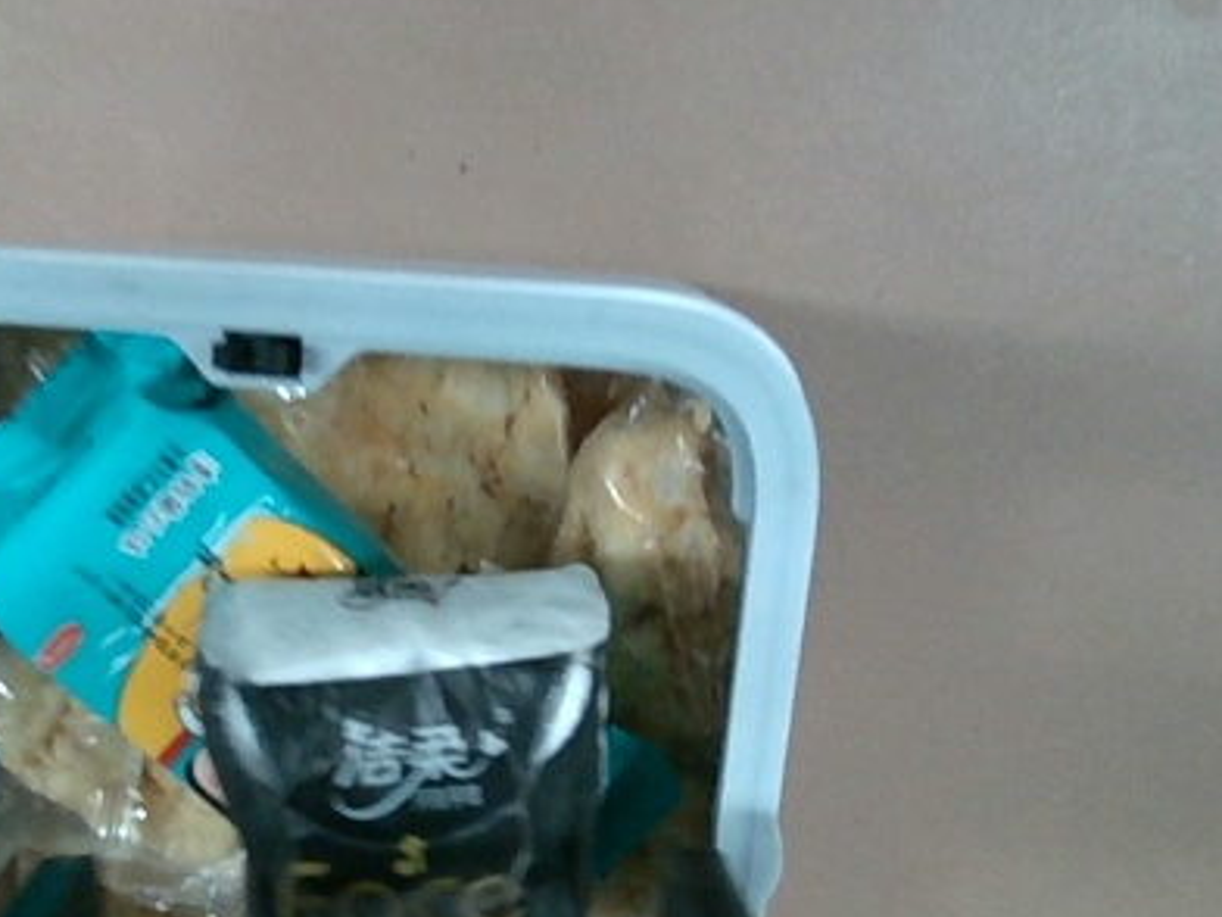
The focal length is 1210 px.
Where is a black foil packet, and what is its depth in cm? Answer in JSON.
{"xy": [409, 840], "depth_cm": 15.0}
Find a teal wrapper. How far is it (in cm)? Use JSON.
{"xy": [129, 525], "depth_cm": 17.4}
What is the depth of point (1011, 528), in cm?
26.7
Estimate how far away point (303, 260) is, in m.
0.280
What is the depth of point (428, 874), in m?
0.152
